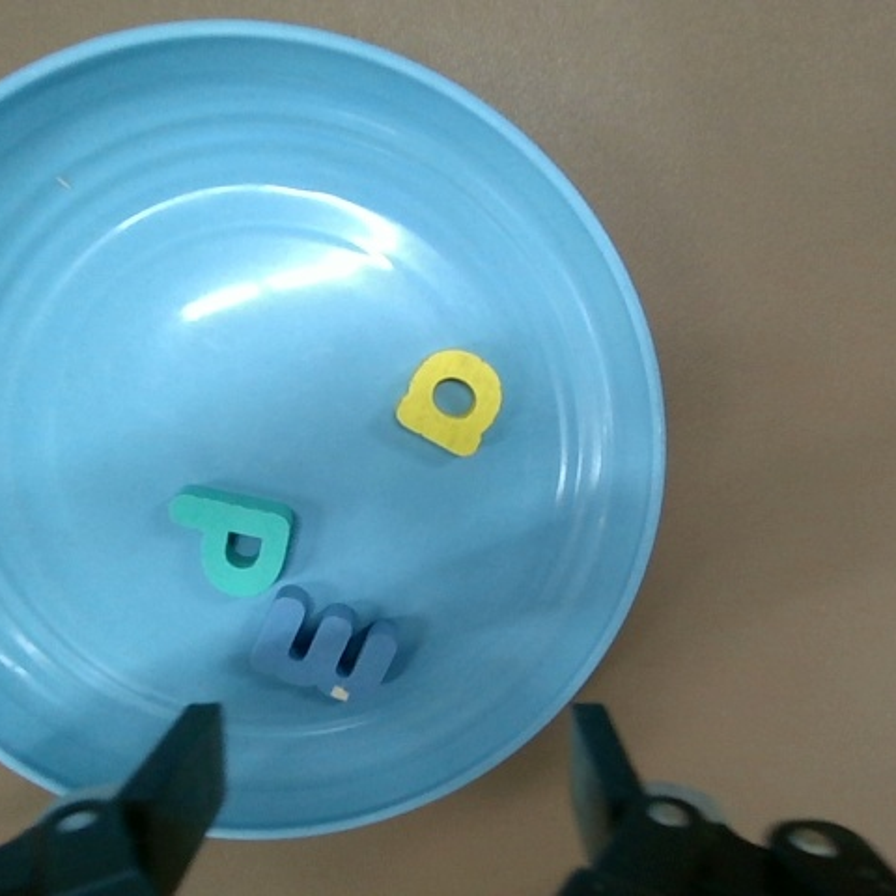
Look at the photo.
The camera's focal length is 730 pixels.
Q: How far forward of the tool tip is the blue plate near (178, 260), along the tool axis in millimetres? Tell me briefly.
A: About 22 mm.
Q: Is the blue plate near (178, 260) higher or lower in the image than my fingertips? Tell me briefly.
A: The blue plate near (178, 260) is higher in the image.
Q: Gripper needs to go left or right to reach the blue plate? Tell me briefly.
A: From what I can see, left.
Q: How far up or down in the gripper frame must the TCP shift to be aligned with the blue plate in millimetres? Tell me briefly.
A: Looks like 109 mm up.
